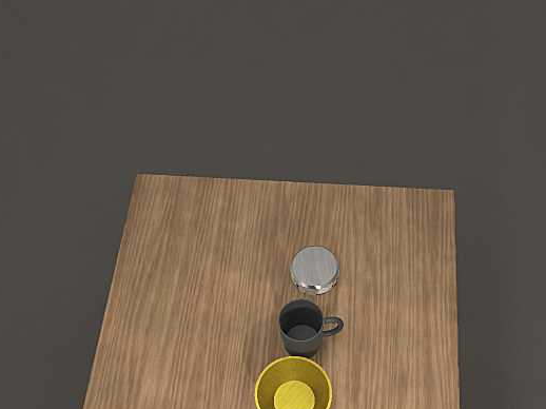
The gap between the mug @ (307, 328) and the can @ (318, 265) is 5.2 centimetres.
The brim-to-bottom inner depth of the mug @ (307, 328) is 9.3 centimetres.
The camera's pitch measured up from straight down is 32 deg.
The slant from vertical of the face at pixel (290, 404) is 90 deg.
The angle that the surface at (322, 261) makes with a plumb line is 90 deg.
